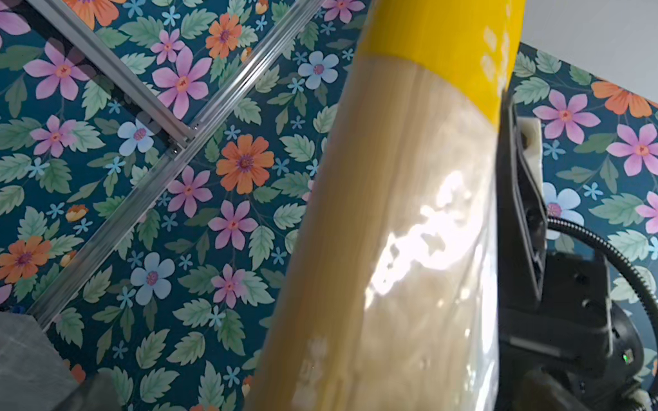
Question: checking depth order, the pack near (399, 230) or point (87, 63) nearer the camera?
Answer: the pack near (399, 230)

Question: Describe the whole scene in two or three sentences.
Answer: A long tan item in shiny clear plastic wrapping, with a yellow band at its top, is seen very close to the camera. Behind it is a dark teal surface printed with pink, orange and pale blue flowers and green leaves, crossed by metal bars on the left. Black mechanical parts and a dark cable are at the right.

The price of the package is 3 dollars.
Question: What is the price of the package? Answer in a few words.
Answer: 3 dollars

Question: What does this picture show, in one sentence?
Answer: It shows a close view of a plastic-wrapped tan package in front of a floral-patterned surface, with black equipment beside it.

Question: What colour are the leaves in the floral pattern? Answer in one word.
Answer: Green

